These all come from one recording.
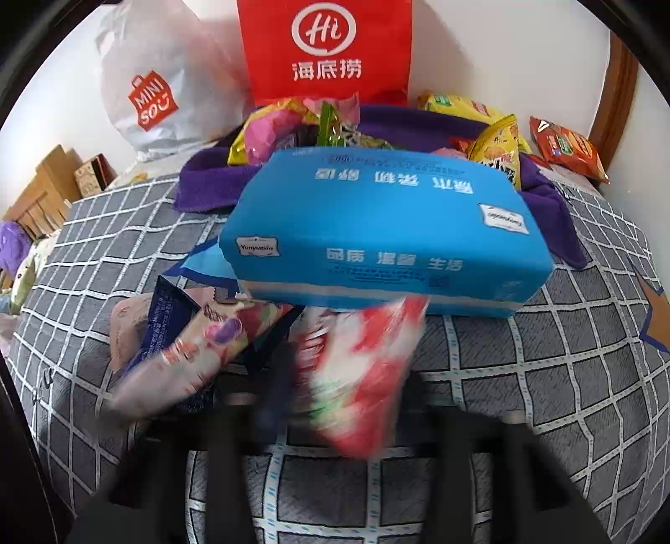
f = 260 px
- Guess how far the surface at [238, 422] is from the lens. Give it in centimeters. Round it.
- Around 7 centimeters.
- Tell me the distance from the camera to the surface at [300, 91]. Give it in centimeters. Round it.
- Roughly 29 centimeters from the viewpoint.
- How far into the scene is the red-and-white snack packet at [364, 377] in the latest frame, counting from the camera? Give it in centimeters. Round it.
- Roughly 8 centimeters.
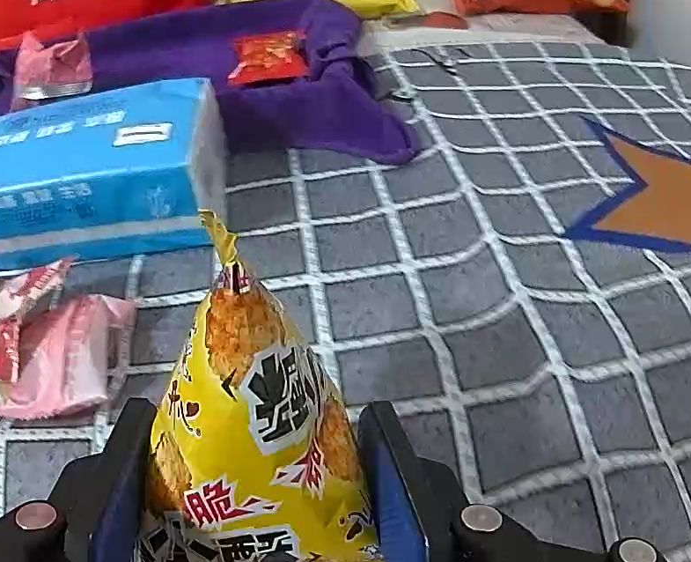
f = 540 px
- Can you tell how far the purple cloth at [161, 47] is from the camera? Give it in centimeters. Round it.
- Estimated at 44 centimeters.
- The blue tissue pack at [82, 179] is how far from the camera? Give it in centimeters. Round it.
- 22 centimeters or so.
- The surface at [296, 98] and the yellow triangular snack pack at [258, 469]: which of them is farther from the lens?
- The surface at [296, 98] is further away.
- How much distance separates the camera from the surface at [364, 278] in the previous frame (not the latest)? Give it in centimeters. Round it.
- 11 centimeters, roughly.
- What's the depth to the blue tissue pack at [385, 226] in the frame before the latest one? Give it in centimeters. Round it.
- It's about 10 centimeters away.
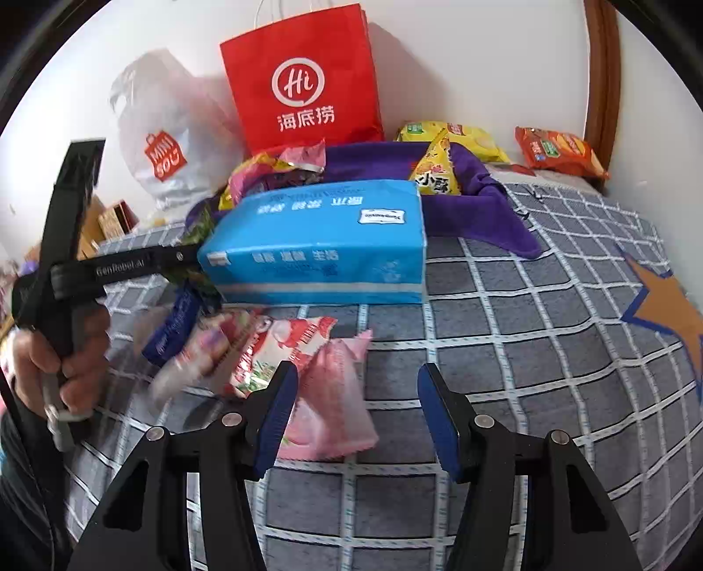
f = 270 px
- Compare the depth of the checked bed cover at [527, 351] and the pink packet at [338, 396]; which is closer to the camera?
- The pink packet is closer to the camera.
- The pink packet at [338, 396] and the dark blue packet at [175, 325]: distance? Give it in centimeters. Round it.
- About 12 centimeters, straight-line.
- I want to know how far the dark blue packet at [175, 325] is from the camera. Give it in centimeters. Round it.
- Roughly 15 centimeters.
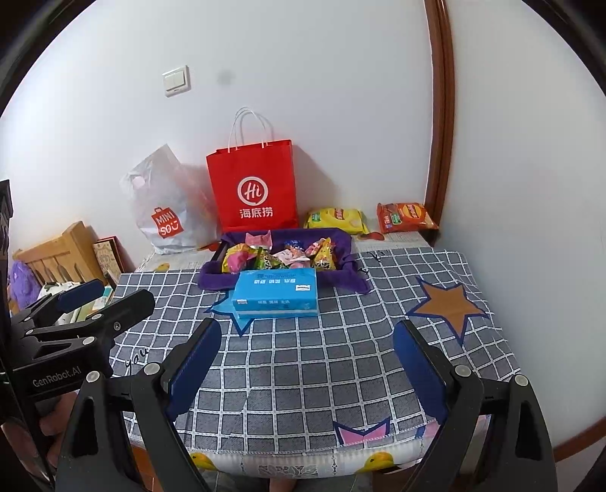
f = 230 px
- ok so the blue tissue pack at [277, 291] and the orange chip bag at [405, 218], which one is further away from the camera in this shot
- The orange chip bag is deeper.
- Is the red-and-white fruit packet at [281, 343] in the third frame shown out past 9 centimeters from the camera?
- yes
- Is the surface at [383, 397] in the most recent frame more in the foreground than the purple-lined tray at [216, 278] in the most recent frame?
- yes
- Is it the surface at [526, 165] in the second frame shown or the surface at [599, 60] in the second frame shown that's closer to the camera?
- The surface at [526, 165] in the second frame shown, by the look of it.
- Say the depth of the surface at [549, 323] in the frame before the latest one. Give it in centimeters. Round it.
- Roughly 15 centimeters from the viewpoint.
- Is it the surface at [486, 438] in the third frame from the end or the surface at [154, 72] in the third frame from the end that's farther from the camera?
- The surface at [154, 72] in the third frame from the end, I'd say.
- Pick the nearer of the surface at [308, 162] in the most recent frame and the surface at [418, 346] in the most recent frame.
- the surface at [418, 346] in the most recent frame
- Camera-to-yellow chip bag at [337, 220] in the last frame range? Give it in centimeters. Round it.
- 68 centimeters, roughly.
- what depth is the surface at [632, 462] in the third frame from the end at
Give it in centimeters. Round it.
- I'd say 16 centimeters.
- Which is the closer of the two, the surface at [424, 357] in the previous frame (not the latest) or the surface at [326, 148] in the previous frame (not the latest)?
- Pretty sure it's the surface at [424, 357] in the previous frame (not the latest).
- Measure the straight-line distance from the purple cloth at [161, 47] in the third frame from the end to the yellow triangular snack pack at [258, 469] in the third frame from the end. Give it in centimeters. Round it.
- That's roughly 45 centimeters.
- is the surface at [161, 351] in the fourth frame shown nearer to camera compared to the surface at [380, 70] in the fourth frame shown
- yes
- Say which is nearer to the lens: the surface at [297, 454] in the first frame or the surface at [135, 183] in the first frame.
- The nearer one is the surface at [297, 454] in the first frame.
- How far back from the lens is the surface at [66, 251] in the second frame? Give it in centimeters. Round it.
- Somewhere near 25 centimeters.
